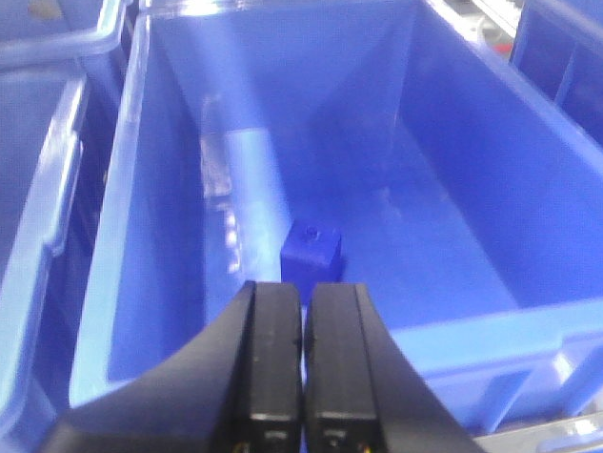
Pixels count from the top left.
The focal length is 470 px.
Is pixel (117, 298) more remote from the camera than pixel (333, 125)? no
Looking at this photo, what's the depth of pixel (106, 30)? 44.7 cm
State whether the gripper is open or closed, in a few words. Closed, or very nearly so.
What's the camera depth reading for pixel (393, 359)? 8.8 cm
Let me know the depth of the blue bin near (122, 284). 27.1 cm
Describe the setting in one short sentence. The camera looks down into an open blue bin, with other blue bins beside it.
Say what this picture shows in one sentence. A dark gripper reaches over a blue bin that holds a small blue block, with more blue bins around it.
